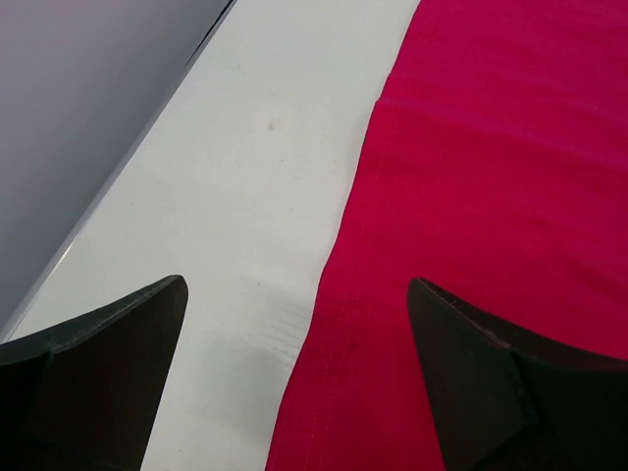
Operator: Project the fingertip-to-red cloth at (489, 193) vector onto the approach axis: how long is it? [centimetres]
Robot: Looks like 7.6 cm.
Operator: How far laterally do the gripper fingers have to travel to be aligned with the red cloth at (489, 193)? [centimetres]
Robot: Roughly 10.6 cm right for the red cloth at (489, 193).
